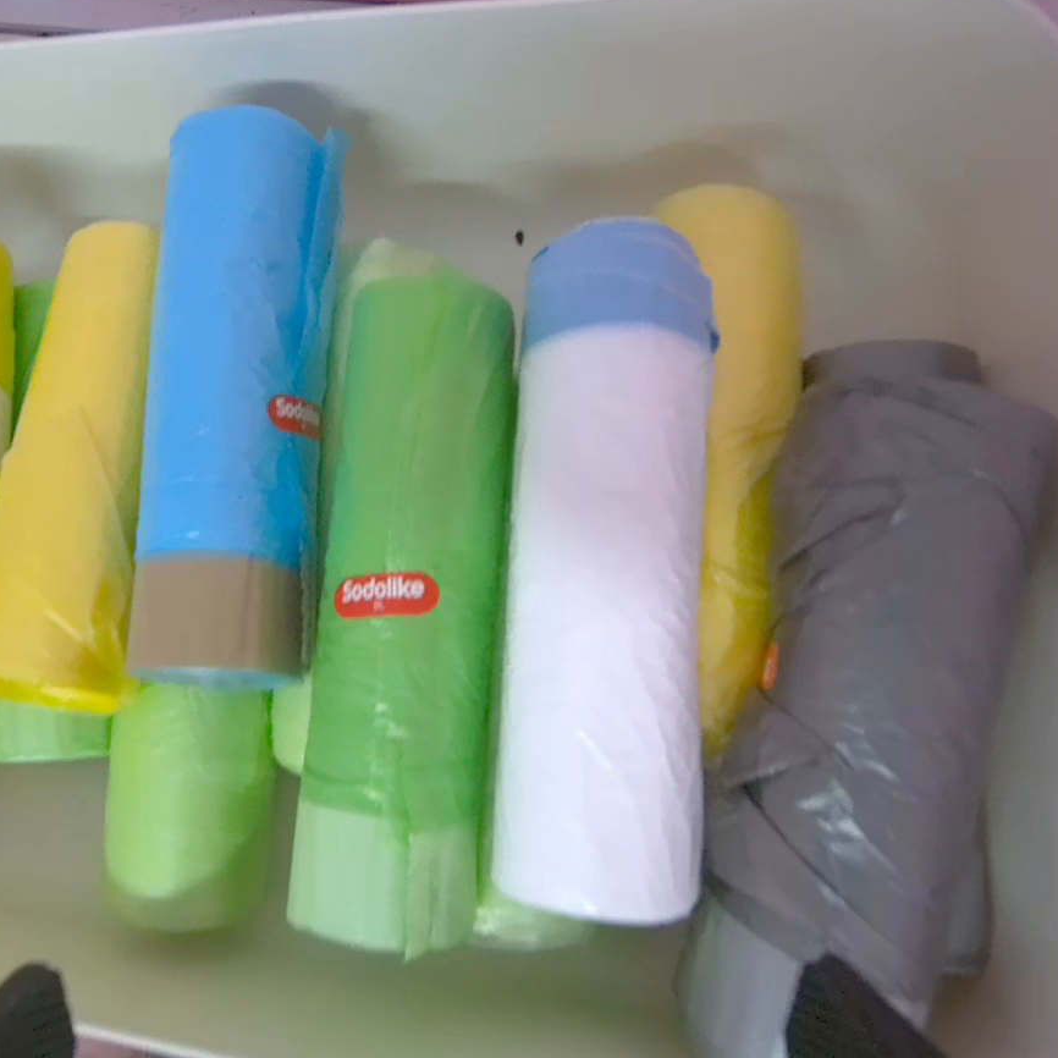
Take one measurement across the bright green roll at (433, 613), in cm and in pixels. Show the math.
Real size ≈ 4.3 cm
Edge pixels: (321, 603), (497, 620)
Apparent size = √((497 − 321)² + (620 − 603)²) = 177 px
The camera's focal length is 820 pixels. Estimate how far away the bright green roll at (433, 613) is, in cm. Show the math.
Depth = focal length × real size / apparent size = 820 × 4.3 / 177 = 19.9 cm
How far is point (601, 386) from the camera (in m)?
0.188
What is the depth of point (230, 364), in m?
0.213
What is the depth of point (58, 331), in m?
0.236
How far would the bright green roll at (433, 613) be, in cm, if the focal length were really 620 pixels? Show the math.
Depth = focal length × real size / apparent size = 620 × 4.3 / 177 = 15.1 cm
